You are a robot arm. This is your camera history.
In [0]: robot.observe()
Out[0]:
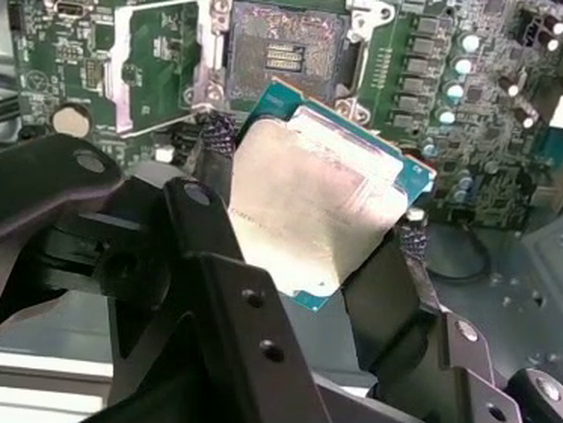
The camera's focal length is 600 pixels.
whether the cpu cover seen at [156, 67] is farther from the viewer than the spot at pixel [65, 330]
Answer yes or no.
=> yes
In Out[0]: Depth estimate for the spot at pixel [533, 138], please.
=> 0.344 m
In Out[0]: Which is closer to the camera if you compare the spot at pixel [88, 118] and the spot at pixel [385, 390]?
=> the spot at pixel [385, 390]
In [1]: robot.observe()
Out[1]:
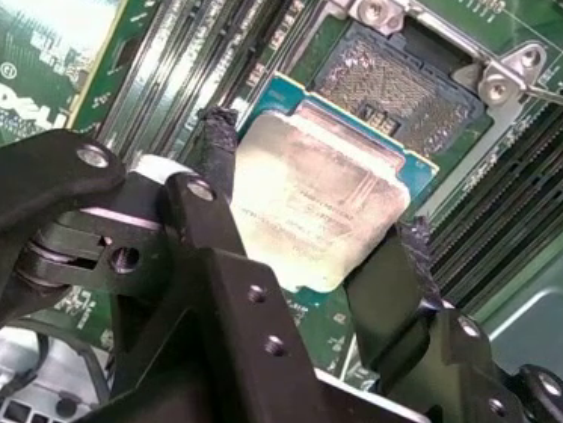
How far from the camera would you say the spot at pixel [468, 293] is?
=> 0.236 m
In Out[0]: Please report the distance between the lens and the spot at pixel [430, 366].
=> 0.110 m
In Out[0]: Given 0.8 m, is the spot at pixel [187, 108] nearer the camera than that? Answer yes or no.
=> yes
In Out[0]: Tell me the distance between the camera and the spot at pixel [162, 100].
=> 0.330 m
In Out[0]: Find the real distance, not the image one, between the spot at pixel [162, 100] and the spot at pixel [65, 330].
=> 0.141 m
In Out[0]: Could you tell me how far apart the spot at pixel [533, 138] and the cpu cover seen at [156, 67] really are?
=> 0.212 m
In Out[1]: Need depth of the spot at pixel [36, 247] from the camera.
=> 0.098 m
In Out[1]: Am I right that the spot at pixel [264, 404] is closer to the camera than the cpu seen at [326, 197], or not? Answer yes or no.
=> yes
